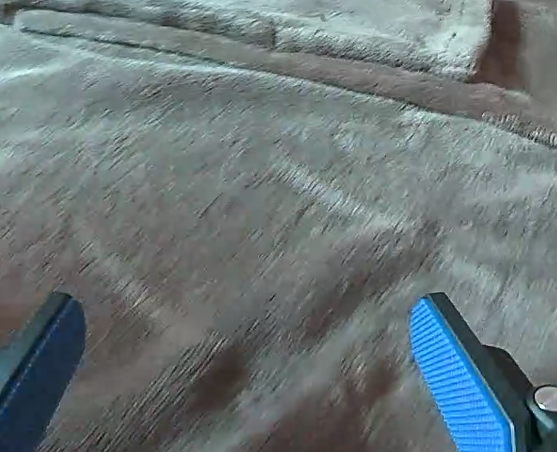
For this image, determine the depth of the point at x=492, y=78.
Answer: 247 mm
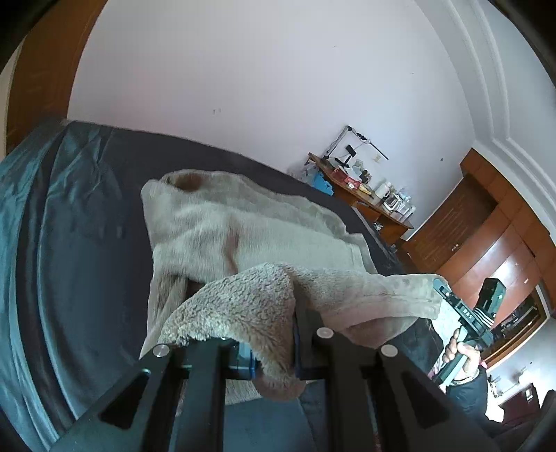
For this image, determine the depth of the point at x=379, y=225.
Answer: 2404 mm
